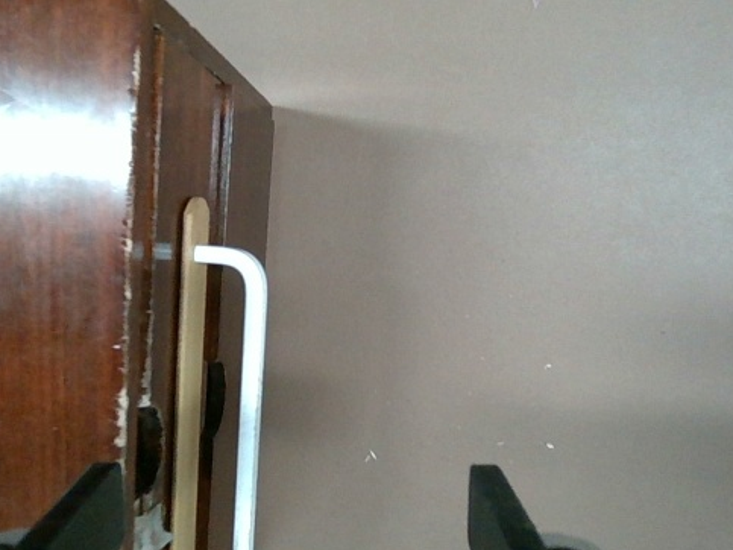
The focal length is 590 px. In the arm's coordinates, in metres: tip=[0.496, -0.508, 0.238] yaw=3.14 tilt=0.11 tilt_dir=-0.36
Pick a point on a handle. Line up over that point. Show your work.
Handle: at (246, 403)
Going straight down, the gripper lands at: (353, 344)
Error right in the picture ≈ -0.037 m
Error up in the picture ≈ 0.000 m
Picture right, in the arm's axes = (cos(yaw), sin(yaw)) = (cos(3.14), sin(3.14)) = (-1.000, 0.002)
Picture up, in the arm's axes = (-sin(yaw), cos(yaw)) = (-0.002, -1.000)
Move = error right × picture right + error up × picture up = -0.037 × (-1.000, 0.002) + 0.000 × (-0.002, -1.000) = (0.037, 0.000) m
Goal = tip + move = (0.496, -0.508) + (0.037, 0.000) = (0.533, -0.508) m
Length of the move = √(0.037² + 0.000²) = 0.037 m
Lined up to begin with (within 0.02 m)? 0.037 ≥ 0.02, so no
